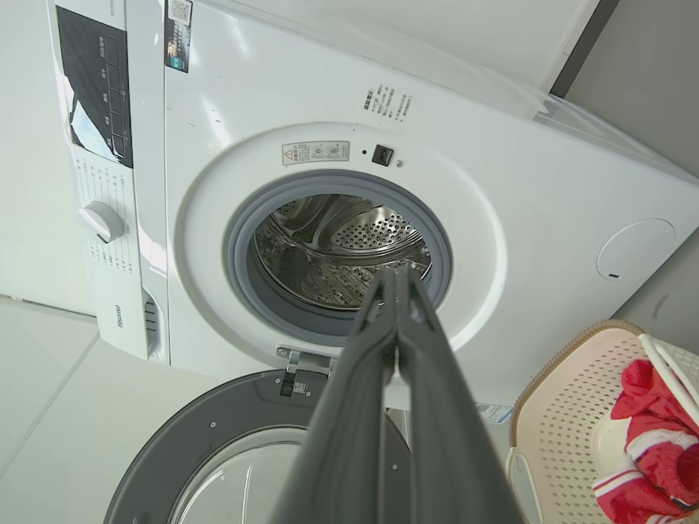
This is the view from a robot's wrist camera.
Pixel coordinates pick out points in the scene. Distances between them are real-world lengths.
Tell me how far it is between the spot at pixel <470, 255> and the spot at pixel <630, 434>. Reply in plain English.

Straight line: 13.2 inches.

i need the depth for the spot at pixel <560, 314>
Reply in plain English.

The spot at pixel <560, 314> sits about 22.0 inches away.

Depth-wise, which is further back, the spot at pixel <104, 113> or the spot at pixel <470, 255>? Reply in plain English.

That would be the spot at pixel <470, 255>.

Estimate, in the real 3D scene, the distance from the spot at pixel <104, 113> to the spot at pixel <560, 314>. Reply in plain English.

Estimated: 26.9 inches.

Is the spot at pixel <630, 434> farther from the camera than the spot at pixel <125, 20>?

yes

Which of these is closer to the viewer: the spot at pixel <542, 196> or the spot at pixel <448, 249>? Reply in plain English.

The spot at pixel <542, 196> is closest.

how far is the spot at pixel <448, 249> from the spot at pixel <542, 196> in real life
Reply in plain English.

About 5.7 inches.

